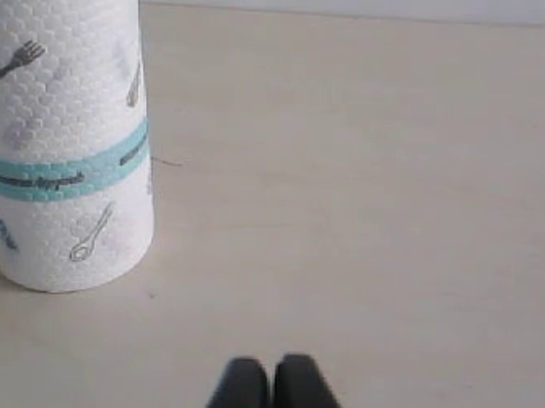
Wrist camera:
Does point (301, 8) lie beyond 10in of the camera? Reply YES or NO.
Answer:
YES.
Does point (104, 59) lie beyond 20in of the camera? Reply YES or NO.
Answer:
NO.
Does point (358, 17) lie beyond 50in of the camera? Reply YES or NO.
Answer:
NO.
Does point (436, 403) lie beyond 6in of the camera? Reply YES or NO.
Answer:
YES.
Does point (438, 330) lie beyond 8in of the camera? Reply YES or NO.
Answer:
YES.
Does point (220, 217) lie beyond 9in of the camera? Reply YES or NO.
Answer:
YES.
